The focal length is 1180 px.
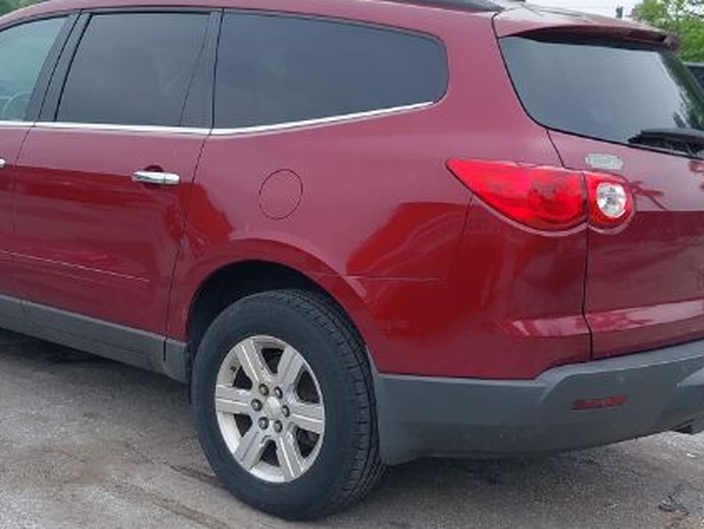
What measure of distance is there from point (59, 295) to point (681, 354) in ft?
8.10

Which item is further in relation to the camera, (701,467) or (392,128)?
(701,467)

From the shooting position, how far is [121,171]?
4514mm

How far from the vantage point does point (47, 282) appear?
16.0ft

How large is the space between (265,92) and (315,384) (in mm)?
1078

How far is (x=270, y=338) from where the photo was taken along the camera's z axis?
13.2 ft

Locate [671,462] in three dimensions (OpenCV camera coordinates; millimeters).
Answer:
(1351, 840, 5048)

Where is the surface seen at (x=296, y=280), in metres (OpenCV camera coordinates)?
(-0.19, 0.05, 4.06)

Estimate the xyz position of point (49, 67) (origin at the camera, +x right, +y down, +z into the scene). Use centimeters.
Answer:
(-130, -84, 504)

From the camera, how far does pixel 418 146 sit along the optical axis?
12.3 ft

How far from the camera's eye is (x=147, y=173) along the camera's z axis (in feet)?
14.5

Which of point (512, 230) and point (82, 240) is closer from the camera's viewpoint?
point (512, 230)

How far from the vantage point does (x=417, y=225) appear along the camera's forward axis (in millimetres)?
3684

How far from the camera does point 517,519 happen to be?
4.29 m

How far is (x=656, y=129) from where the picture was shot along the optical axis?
402 cm

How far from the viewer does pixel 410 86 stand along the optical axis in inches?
154

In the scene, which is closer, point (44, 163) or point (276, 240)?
point (276, 240)

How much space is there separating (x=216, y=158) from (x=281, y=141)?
0.29 metres

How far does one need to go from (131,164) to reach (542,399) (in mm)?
1852

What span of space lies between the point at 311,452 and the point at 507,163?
3.96 feet

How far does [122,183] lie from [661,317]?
80.3 inches
